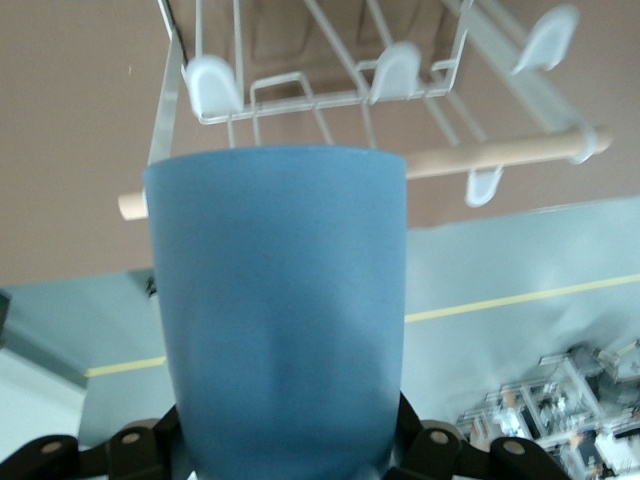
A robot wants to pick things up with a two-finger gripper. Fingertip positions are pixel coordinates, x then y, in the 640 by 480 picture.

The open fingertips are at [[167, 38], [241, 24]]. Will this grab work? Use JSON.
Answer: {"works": true}

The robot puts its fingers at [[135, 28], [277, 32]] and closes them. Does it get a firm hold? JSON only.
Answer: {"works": true}

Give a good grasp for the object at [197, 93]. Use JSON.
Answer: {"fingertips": [[166, 57], [262, 51]]}

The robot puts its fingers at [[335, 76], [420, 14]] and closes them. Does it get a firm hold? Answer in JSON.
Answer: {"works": true}

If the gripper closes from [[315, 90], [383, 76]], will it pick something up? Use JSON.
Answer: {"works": false, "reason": "finger_hits_object"}

